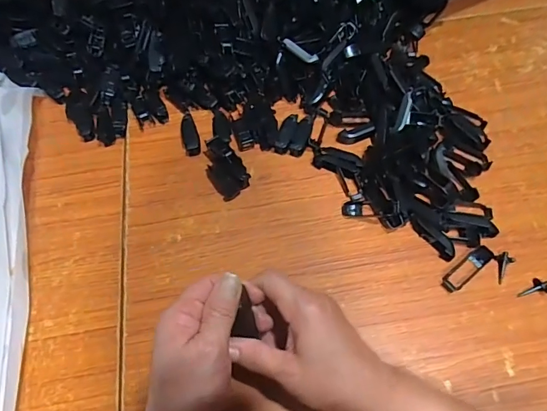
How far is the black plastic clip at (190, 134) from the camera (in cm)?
47.7
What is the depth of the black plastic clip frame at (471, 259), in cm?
39.4
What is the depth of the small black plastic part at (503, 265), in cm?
39.6
